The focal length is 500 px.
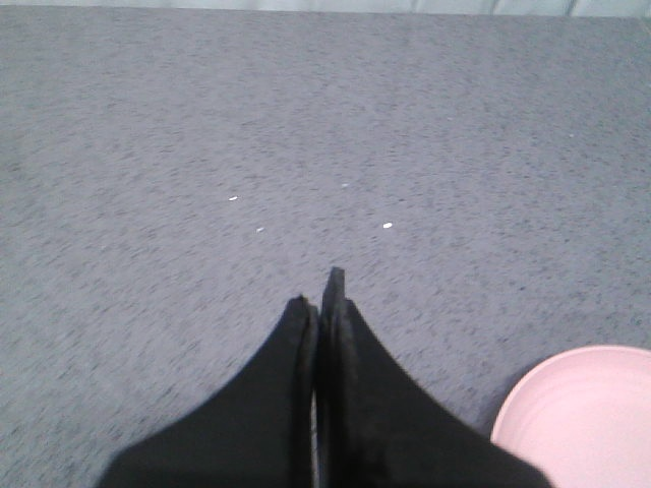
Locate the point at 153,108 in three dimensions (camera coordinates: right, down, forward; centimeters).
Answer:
(-16.4, -10.7, 47.5)

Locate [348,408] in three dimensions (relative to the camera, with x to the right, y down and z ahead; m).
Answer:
(0.003, 0.028, 0.074)

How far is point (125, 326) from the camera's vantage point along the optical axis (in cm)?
34.3

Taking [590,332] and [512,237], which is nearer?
[590,332]

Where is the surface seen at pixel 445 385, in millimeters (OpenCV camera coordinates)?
(78, 108, 328)

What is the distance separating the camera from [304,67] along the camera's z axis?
1.722 ft

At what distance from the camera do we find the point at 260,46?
1.780 ft

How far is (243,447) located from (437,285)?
0.33m

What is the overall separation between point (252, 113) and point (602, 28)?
43.4 centimetres

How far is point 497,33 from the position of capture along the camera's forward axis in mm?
581

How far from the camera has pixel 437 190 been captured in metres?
0.43

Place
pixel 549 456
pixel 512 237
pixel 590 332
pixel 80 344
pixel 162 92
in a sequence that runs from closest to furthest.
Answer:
1. pixel 549 456
2. pixel 80 344
3. pixel 590 332
4. pixel 512 237
5. pixel 162 92

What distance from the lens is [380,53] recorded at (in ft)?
1.79

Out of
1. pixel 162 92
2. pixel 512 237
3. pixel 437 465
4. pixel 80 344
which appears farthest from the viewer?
pixel 162 92

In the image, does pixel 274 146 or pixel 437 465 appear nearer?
pixel 437 465

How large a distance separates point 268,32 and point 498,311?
0.39 meters

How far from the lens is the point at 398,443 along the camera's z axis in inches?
2.49

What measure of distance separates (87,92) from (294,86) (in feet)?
0.65

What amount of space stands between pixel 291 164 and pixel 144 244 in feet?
0.46

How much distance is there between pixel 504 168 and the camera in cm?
45.1

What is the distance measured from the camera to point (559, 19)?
60.4 centimetres

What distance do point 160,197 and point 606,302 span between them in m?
0.35

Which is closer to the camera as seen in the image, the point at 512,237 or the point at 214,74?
the point at 512,237
